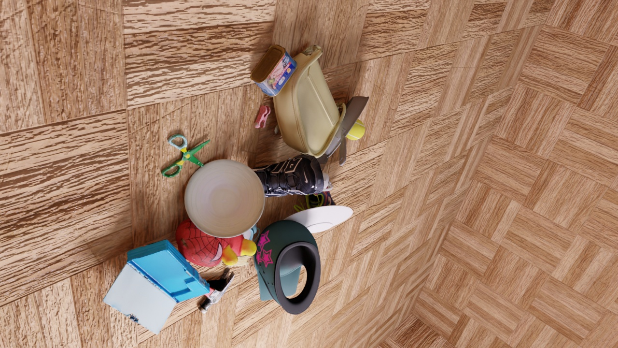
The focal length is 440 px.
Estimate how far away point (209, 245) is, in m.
1.01
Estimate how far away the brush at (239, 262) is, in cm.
123.8
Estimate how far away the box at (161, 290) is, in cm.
98.6
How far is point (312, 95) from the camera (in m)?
1.03
